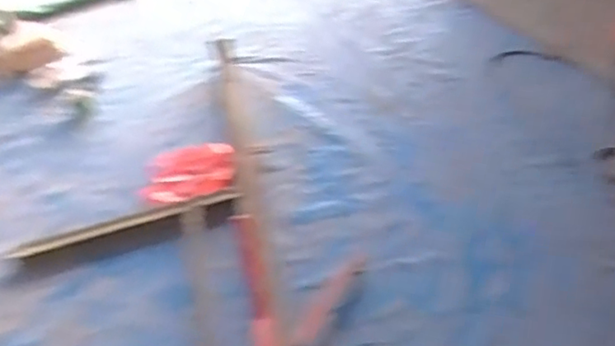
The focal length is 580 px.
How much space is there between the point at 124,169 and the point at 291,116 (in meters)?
0.590

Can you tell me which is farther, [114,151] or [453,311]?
[114,151]

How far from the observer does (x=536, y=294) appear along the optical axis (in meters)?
1.487

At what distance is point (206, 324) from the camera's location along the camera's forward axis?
5.051 ft

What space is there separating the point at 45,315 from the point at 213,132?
0.769 metres

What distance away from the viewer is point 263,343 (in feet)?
4.789

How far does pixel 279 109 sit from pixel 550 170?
92.0cm

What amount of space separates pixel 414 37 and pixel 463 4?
316 mm

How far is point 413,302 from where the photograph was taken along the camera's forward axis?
152.1 cm

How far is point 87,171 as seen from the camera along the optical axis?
80.97 inches

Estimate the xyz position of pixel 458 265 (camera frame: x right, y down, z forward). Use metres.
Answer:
(0.411, 0.249, 1.574)

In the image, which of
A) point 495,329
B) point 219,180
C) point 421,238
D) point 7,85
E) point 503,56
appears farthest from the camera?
point 7,85

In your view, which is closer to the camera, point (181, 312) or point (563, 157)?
point (181, 312)

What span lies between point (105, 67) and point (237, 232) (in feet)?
3.393

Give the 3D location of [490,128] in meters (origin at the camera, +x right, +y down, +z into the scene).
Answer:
(0.601, -0.145, 1.862)

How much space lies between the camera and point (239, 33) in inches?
86.72

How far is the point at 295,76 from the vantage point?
2123 mm

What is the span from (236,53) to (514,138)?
3.448ft

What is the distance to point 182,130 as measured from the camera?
2066mm

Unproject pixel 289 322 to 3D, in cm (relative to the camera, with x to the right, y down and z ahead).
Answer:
(-4.1, 37.1, 150.0)

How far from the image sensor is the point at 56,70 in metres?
2.373

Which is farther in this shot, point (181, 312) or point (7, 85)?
point (7, 85)

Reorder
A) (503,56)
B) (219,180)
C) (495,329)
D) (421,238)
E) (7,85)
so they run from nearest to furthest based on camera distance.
(495,329), (421,238), (219,180), (503,56), (7,85)
